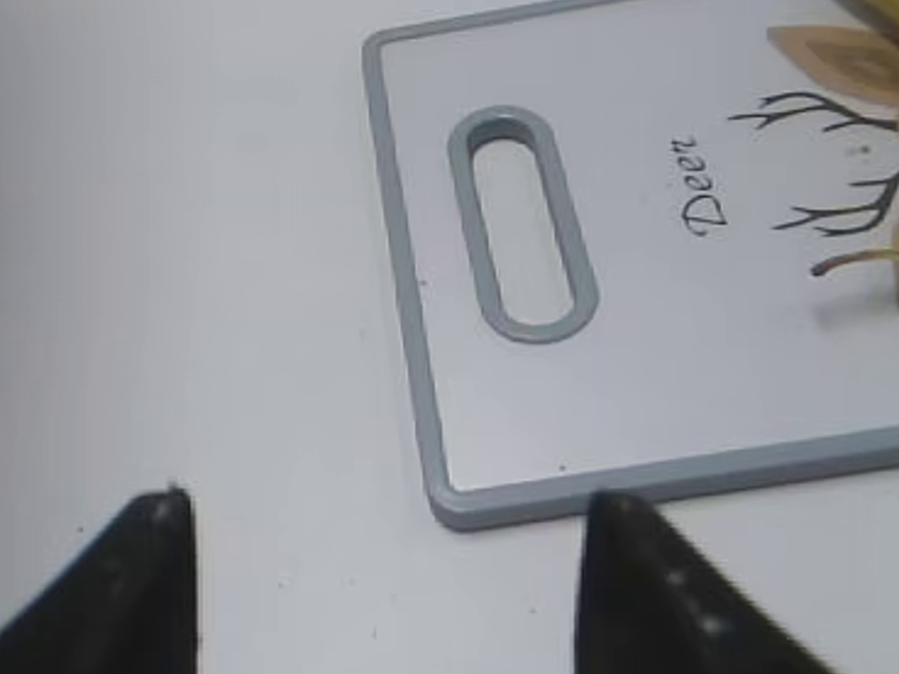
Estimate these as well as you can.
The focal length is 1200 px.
What is the current distance between the fingertips and the board near (550, 423)? [cm]
Approximately 25.9 cm.
